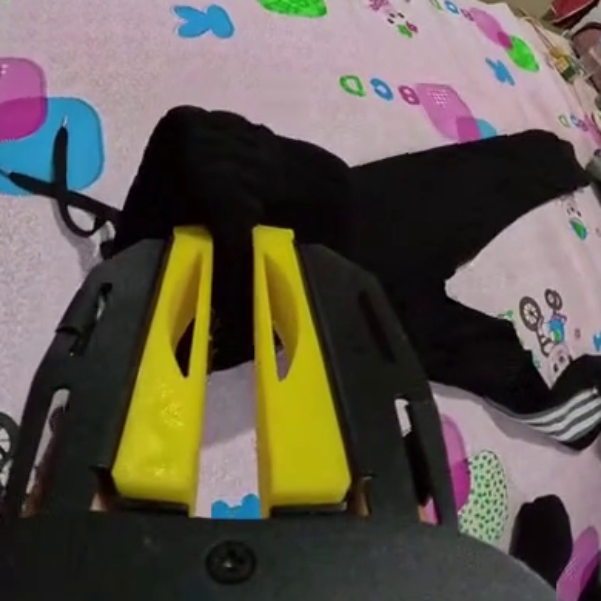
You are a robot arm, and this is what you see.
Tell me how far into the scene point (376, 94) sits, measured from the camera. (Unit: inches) around 20.6 in
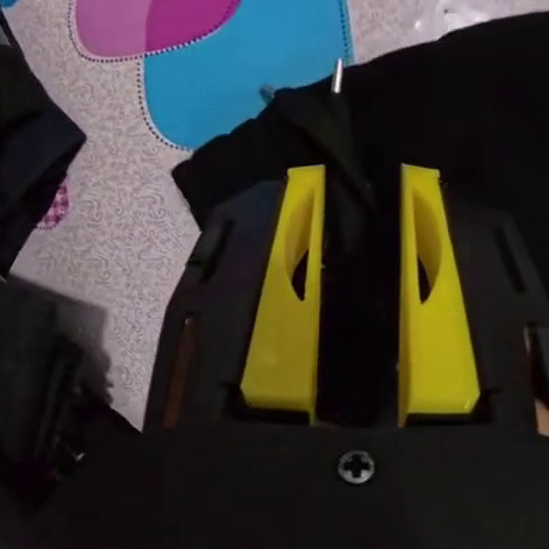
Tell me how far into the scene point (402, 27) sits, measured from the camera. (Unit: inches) around 5.8 in
